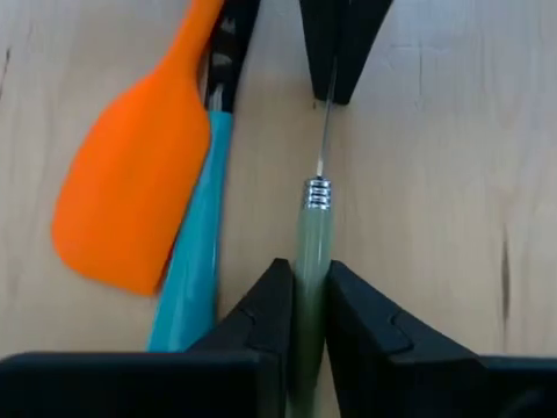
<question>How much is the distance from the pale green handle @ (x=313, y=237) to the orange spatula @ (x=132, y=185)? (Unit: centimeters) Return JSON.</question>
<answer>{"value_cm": 4.4}</answer>
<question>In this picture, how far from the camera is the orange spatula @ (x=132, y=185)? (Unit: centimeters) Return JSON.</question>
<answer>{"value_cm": 8.7}</answer>
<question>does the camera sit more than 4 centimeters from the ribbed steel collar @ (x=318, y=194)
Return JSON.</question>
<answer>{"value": true}</answer>
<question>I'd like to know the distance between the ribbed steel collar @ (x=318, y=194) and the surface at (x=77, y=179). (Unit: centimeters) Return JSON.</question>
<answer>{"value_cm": 5.7}</answer>
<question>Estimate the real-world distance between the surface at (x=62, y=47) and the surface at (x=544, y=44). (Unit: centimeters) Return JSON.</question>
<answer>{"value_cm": 13.7}</answer>
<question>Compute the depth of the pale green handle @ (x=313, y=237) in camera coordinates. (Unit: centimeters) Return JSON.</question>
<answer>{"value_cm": 8.7}</answer>
